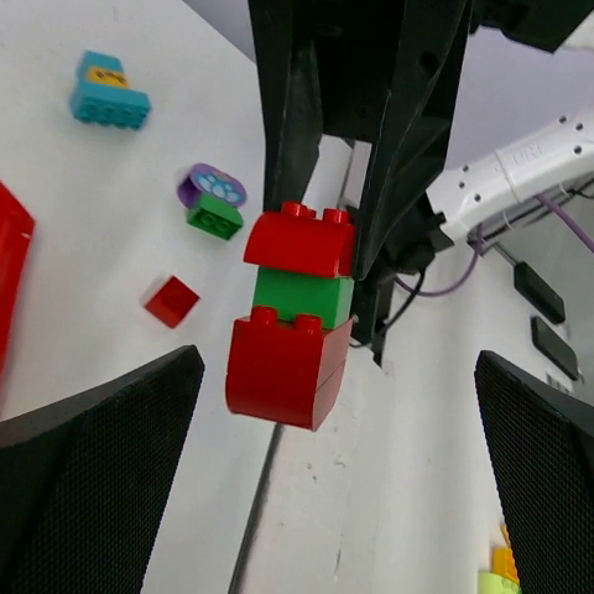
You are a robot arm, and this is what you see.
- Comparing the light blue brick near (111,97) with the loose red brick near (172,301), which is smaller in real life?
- the loose red brick
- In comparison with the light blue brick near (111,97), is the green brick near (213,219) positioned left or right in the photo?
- right
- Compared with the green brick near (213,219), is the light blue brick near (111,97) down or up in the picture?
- up
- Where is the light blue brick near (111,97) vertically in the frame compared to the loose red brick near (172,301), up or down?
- up
